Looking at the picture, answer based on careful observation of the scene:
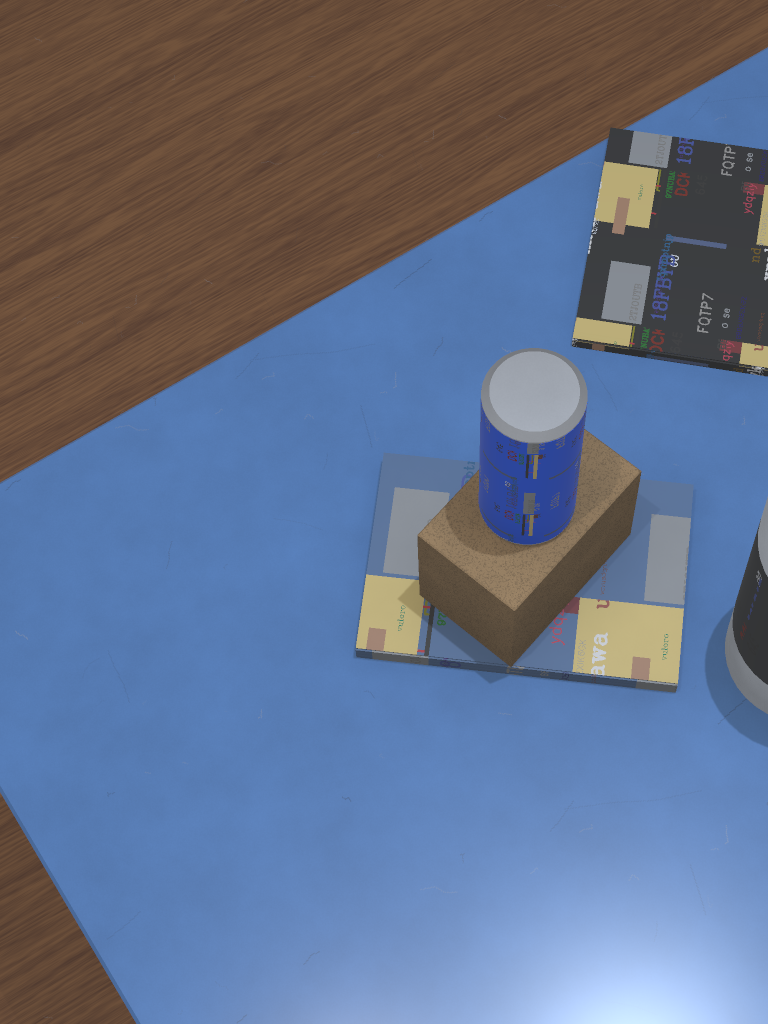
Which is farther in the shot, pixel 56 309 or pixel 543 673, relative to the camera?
pixel 56 309

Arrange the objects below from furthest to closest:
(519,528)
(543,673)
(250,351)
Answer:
1. (250,351)
2. (543,673)
3. (519,528)

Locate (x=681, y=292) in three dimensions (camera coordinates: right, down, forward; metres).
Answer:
(0.185, -0.136, 1.380)

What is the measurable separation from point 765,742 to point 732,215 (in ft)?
1.133

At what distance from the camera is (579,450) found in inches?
44.77

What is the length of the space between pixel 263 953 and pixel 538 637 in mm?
238

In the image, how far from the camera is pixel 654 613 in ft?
4.229

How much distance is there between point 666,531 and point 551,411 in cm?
23.7

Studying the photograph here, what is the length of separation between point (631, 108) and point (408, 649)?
1319 mm

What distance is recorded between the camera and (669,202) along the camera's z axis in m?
1.407

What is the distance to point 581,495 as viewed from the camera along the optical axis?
4.019 feet

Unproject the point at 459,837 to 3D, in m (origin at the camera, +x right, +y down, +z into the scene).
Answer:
(0.042, 0.183, 1.250)

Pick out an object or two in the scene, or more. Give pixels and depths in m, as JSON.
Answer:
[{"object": "can", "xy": [530, 444], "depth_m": 1.096}]

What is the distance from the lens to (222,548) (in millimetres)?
1328

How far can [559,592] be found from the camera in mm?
1256

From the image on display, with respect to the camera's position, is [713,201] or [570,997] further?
[713,201]

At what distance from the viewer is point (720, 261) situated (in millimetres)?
1389

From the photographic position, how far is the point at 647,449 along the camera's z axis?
4.418ft
